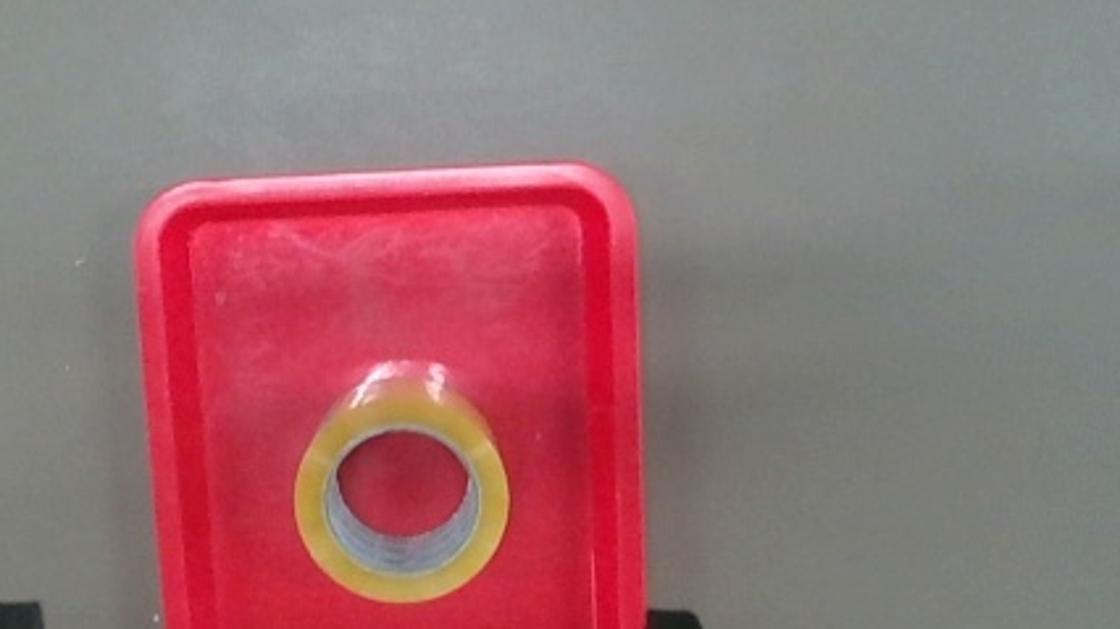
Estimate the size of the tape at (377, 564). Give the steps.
Actual size ~ 11.5 cm
Edge pixels: (333, 409), (471, 578)
Apparent size = sqrt((471 - 333)**2 + (578 - 409)**2) = 218 px
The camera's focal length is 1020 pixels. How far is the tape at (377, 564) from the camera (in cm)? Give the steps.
Distance = focal length * actual size / apparent size = 1020 * 11.5 / 218 = 53.8 cm
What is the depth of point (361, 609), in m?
0.587
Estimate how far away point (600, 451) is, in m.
0.567
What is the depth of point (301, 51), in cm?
55.5
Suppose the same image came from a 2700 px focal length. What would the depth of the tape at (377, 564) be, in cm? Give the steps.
Distance = focal length * actual size / apparent size = 2700 * 11.5 / 218 = 142.4 cm
